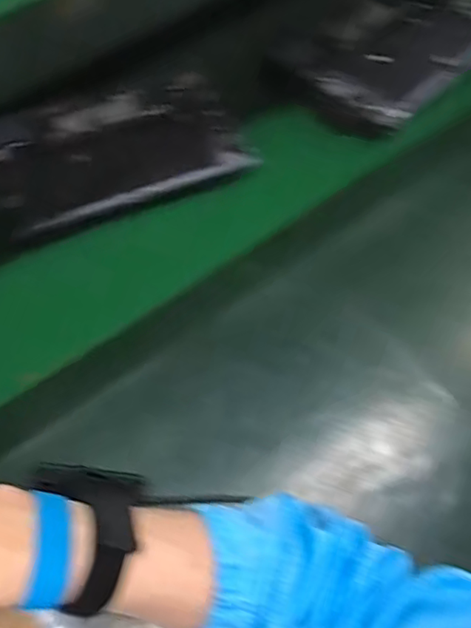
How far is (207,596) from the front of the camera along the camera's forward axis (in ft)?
0.988

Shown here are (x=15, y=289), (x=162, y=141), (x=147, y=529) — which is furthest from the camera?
(x=162, y=141)

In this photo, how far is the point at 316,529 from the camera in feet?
1.081

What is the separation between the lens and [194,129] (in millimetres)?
621

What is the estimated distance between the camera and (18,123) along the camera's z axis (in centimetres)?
62.7

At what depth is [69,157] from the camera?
58.7 centimetres

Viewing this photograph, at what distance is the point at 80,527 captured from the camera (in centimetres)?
28.2

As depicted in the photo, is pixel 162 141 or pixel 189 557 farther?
pixel 162 141

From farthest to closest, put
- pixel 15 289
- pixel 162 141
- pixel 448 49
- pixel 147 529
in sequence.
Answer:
1. pixel 448 49
2. pixel 162 141
3. pixel 15 289
4. pixel 147 529

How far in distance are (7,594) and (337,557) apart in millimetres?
172

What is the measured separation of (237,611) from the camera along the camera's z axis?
301 mm

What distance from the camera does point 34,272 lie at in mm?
555

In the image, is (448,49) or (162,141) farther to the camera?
(448,49)

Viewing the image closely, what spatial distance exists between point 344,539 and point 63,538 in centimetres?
15.5

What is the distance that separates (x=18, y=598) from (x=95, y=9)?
104.4 centimetres

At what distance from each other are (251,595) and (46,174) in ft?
1.466

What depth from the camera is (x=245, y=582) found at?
0.303m

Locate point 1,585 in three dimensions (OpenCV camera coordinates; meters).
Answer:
(-0.107, 0.123, 0.252)

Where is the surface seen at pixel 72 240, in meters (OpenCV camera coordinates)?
(-0.163, -0.074, 0.564)

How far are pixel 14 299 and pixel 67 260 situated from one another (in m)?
0.065

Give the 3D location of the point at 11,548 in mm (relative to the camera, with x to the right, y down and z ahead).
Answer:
(-105, 109, 260)

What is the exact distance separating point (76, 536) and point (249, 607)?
3.86 inches

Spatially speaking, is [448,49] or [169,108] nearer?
[169,108]
